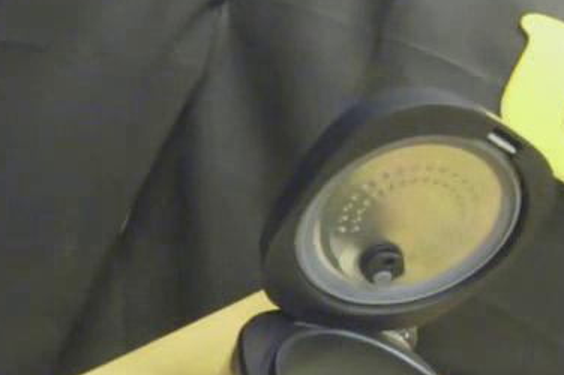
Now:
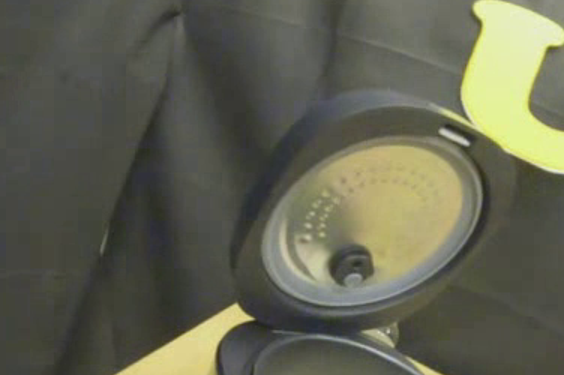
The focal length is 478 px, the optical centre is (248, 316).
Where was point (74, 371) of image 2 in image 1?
[82, 348]
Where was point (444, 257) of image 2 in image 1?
[475, 264]
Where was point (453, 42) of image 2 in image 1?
[498, 54]
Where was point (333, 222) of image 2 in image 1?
[369, 217]
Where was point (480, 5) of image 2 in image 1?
[528, 19]
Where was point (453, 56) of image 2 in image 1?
[496, 67]
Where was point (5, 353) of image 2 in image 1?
[14, 326]
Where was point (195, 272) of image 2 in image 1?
[216, 259]
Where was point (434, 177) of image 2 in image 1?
[474, 182]
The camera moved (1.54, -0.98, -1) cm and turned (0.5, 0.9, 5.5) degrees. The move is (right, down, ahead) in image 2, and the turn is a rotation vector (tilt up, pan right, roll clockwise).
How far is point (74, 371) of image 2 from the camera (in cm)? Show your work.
In image 1: (82, 348)
Lens distortion: too large to triangulate
Depth by eye: about 108.8 cm
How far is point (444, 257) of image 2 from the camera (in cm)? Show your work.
In image 1: (475, 264)
Lens distortion: too large to triangulate
Depth by eye: about 46.2 cm
